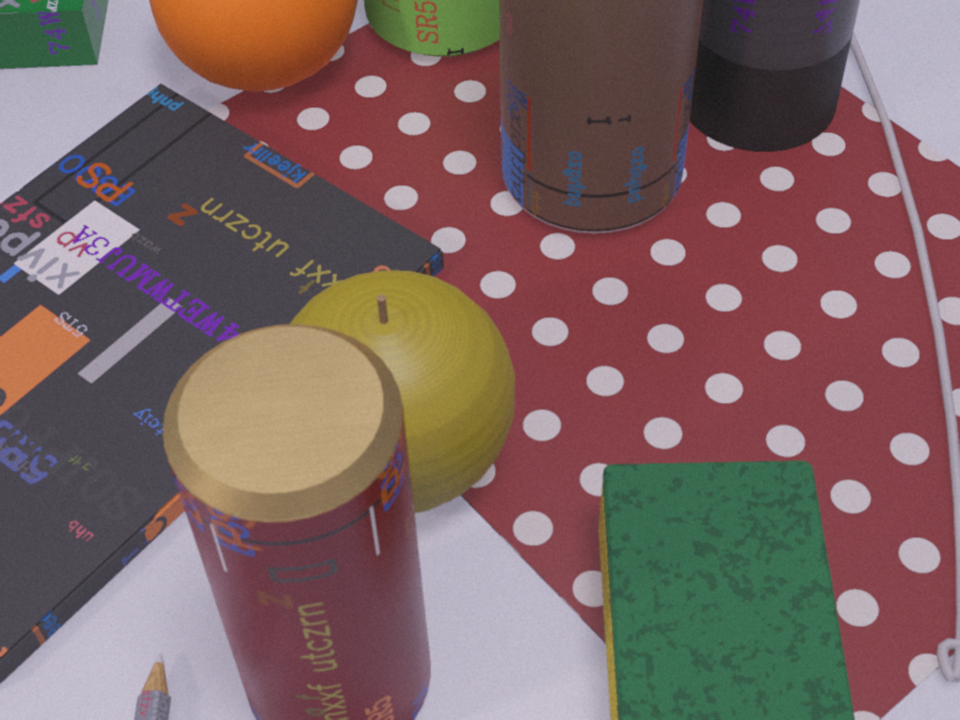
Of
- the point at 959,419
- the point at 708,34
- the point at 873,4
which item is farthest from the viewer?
the point at 873,4

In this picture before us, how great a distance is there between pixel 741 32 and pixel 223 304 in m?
0.200

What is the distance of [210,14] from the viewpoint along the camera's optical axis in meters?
0.540

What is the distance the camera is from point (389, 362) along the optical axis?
42.3cm

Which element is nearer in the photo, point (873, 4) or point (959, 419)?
point (959, 419)

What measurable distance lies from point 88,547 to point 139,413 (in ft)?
0.164

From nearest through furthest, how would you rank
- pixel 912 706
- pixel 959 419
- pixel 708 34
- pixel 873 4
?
pixel 912 706, pixel 959 419, pixel 708 34, pixel 873 4

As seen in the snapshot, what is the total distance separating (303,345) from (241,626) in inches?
2.92

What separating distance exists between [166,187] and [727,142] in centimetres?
20.6

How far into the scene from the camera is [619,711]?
1.288ft

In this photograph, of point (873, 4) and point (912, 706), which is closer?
point (912, 706)

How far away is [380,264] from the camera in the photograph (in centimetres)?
52.2

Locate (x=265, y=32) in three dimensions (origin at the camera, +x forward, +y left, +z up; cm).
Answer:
(54.3, 7.7, 11.7)

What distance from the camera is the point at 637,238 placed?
0.539m

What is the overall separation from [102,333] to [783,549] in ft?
0.770

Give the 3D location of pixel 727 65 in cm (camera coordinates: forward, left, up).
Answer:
(53.8, -8.8, 10.4)

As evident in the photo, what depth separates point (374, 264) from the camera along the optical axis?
522 mm

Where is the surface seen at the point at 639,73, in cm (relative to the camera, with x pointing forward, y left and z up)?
(47.9, -5.0, 9.0)

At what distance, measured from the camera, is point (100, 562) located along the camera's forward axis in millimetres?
452

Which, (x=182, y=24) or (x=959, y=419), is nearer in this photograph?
(x=959, y=419)

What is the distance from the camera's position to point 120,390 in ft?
1.612

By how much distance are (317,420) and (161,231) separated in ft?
0.738

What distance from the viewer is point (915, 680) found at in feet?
1.420
